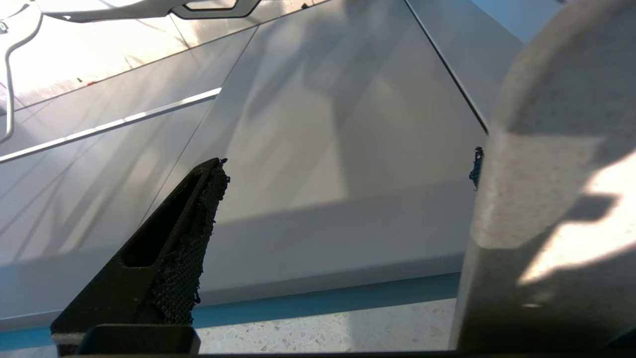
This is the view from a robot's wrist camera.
Question: Camera-to-pixel (106, 279) range, in metres? Just the number.
Answer: 0.070

Question: What distance is there between pixel (307, 272) and pixel (240, 203), in metres? Just the number.
Answer: 0.098

Question: i need the depth for pixel (58, 103)
Give it in metres. Just the number.
Answer: 0.742

Question: Need depth of pixel (389, 130) from the camera. Give it in metres. Just the number.
Answer: 0.283

Question: Roughly how far is pixel (125, 190) from pixel (220, 343) in the actual scene, in metres? Just the number.
Answer: 0.258

Question: How far into the scene is pixel (307, 272), counting from the camera, in metres? Just the number.
Answer: 0.198

Question: Depth reading at pixel (220, 343), in metres? Just the number.
Answer: 0.155

Question: Work out how far pixel (58, 103) is from pixel (389, 130). Give it in metres. Just the number.
Answer: 0.839

